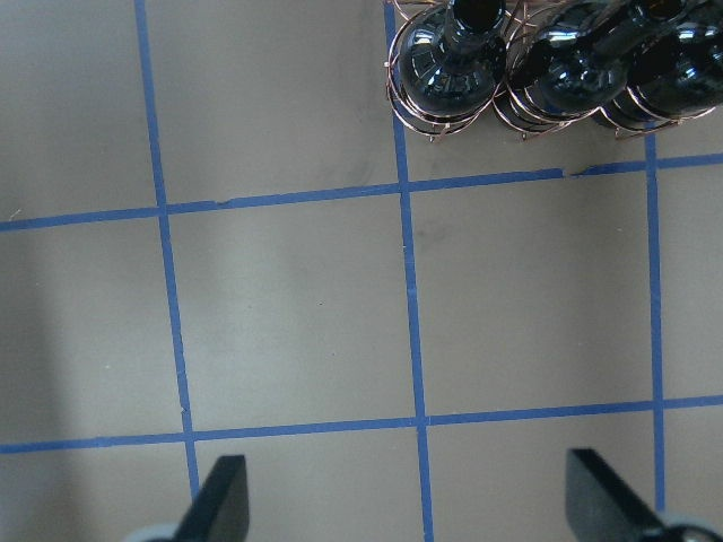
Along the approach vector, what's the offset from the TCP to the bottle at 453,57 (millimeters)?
About 190 mm
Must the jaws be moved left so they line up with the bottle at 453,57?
No
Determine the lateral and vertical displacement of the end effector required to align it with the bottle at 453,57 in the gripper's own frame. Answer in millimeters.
45 mm to the right, 179 mm up
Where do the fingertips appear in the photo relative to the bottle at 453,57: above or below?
Below
